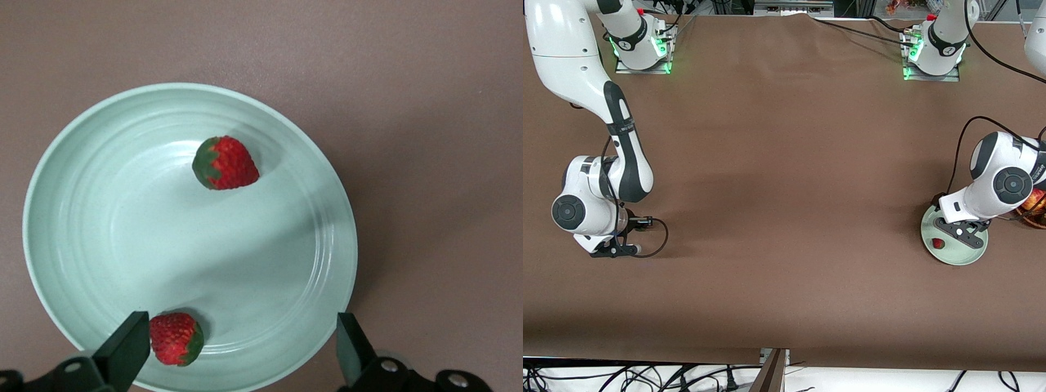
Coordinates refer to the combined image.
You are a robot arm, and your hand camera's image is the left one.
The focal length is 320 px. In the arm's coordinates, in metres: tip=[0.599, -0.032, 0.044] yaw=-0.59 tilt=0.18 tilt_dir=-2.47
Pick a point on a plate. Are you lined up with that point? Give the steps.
Plate: pixel (90, 147)
Spot straight below the gripper: (252, 275)
Gap right in the picture ≈ -0.093 m
Gap up in the picture ≈ 0.086 m
Picture right, in the arm's axes = (cos(yaw), sin(yaw)) = (cos(-0.59), sin(-0.59)) = (0.831, -0.556)
Picture up, in the arm's axes = (-sin(yaw), cos(yaw)) = (0.556, 0.831)
Move = gap right × picture right + gap up × picture up = -0.093 × (0.831, -0.556) + 0.086 × (0.556, 0.831) = (-0.029, 0.123) m
New position = tip + move = (0.599, -0.032) + (-0.029, 0.123) = (0.570, 0.091) m
Length of the move = √((-0.029)² + 0.123²) = 0.126 m
Lined up (within 0.02 m)? 0.126 ≥ 0.02, so no
